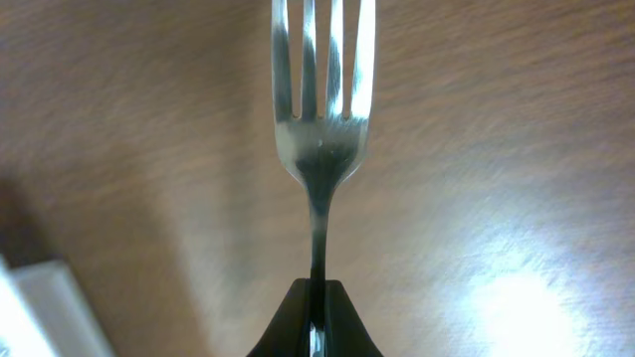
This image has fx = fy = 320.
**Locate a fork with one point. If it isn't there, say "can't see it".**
(319, 128)

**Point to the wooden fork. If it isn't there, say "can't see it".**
can't see it

